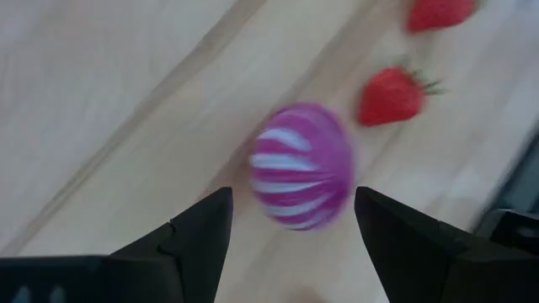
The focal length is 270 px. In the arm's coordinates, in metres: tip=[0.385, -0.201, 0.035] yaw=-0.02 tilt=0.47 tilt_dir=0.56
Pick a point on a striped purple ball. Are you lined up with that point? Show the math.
Striped purple ball: pixel (300, 165)
Going straight down, the gripper lands at: (296, 201)
Error right in the picture ≈ -0.001 m
Error up in the picture ≈ 0.015 m
Picture right, in the arm's axes = (cos(yaw), sin(yaw)) = (cos(-0.02), sin(-0.02)) = (1.000, -0.020)
Picture up, in the arm's axes = (-sin(yaw), cos(yaw)) = (0.020, 1.000)
Move = error right × picture right + error up × picture up = -0.001 × (1.000, -0.020) + 0.015 × (0.020, 1.000) = (-0.001, 0.015) m
New position = tip + move = (0.385, -0.201) + (-0.001, 0.015) = (0.384, -0.186) m
Distance to move = √((-0.001)² + 0.015²) = 0.015 m
Lined up (within 0.02 m)? 0.015 < 0.02, so yes
